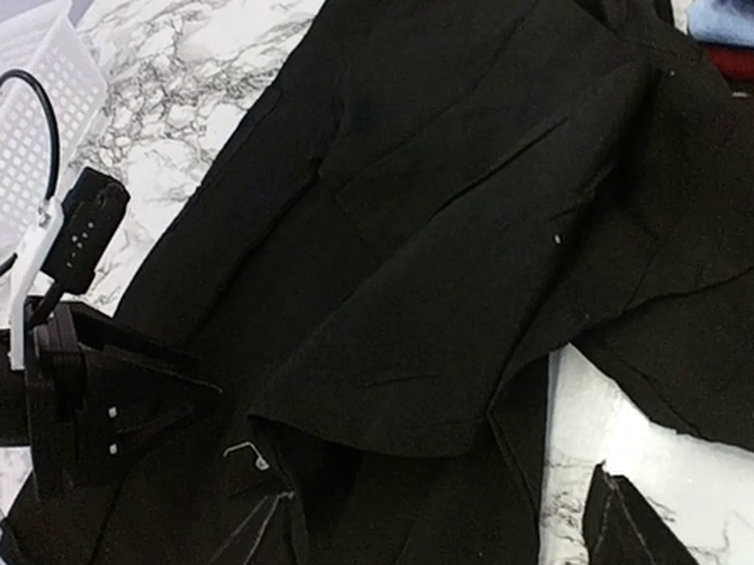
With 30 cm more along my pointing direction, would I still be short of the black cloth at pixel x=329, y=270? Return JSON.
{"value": false}

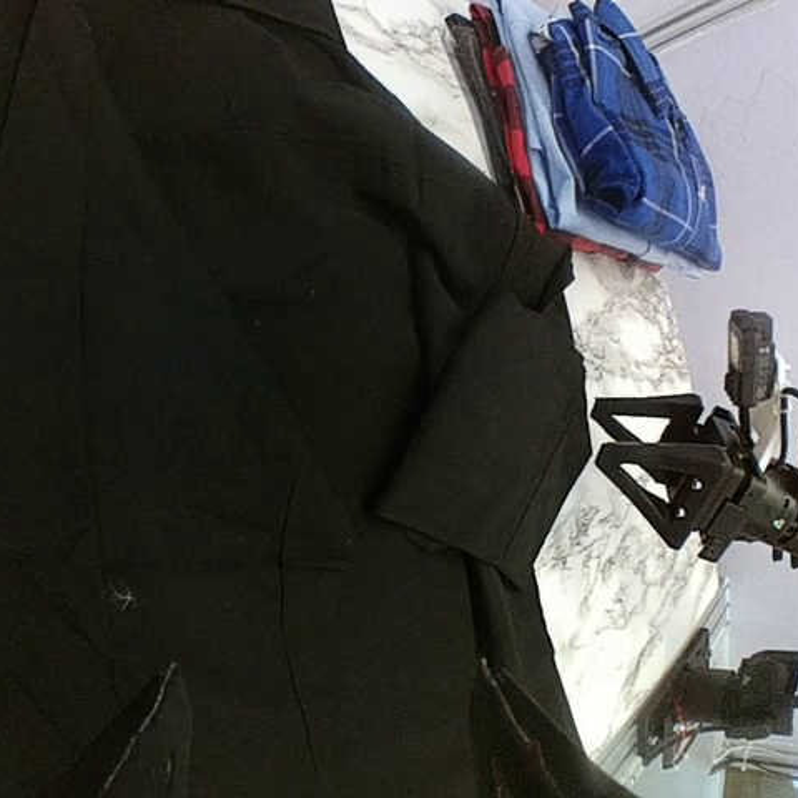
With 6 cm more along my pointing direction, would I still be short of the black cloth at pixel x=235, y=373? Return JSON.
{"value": true}

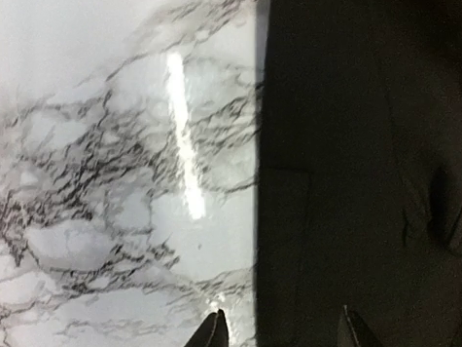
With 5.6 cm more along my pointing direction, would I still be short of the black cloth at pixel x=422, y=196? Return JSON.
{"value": true}

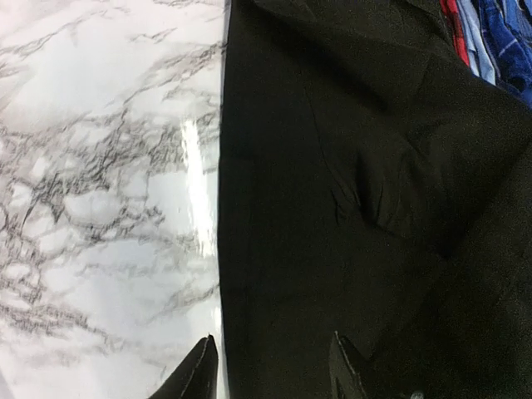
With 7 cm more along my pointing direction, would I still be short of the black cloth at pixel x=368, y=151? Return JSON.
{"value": true}

